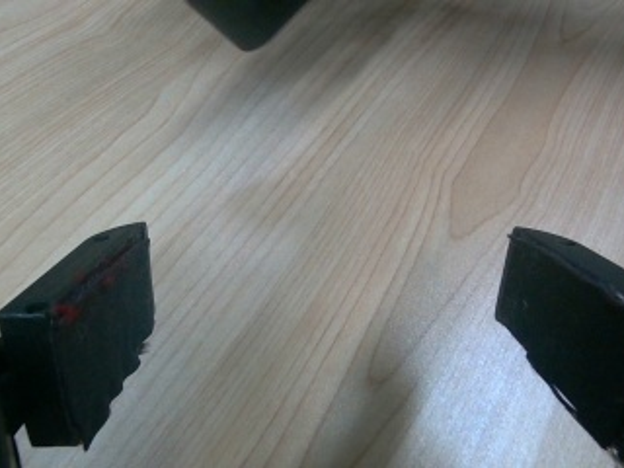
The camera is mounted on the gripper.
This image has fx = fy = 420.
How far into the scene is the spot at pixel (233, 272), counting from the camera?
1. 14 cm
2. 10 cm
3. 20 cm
1.
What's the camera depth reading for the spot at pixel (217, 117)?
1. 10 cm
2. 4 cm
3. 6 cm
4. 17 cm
4.
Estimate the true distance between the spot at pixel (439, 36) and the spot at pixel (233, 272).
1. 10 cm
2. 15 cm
2.
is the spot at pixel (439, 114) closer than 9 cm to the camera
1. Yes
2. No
2.
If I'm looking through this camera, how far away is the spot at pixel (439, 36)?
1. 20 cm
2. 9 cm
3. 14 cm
1.
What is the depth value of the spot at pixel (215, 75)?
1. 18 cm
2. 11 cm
1.
